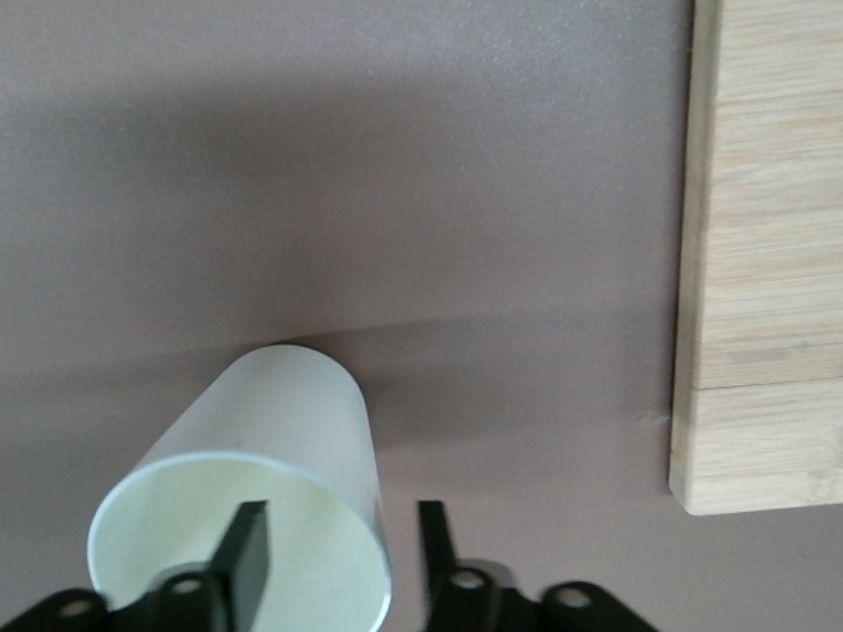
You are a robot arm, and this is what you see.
Is the cup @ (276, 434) to the gripper's left or to its right?
Answer: left
What depth would a depth sensor at the camera report for the cup? In inches, please. Number only.
Answer: 5
